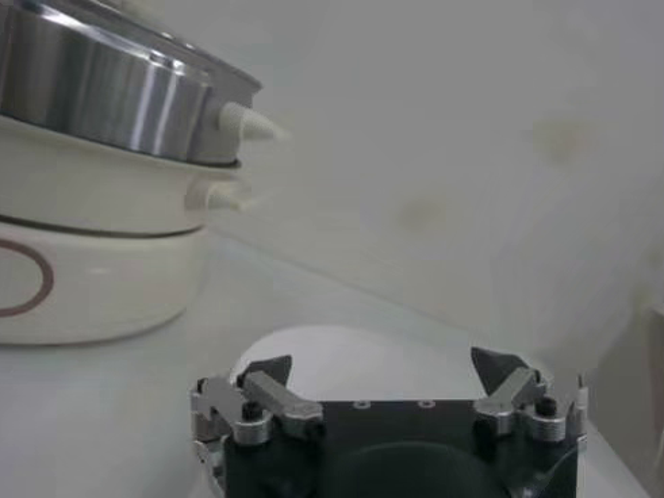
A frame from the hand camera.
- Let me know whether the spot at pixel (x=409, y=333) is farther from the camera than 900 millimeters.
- No.
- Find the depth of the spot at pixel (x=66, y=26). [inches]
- 10.1 inches.
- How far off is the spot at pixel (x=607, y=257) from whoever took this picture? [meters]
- 0.666 meters.
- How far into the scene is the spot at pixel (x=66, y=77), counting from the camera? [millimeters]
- 263 millimeters.
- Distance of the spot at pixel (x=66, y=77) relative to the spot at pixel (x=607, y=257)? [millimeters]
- 717 millimeters.
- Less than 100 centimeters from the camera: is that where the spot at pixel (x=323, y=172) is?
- Yes.
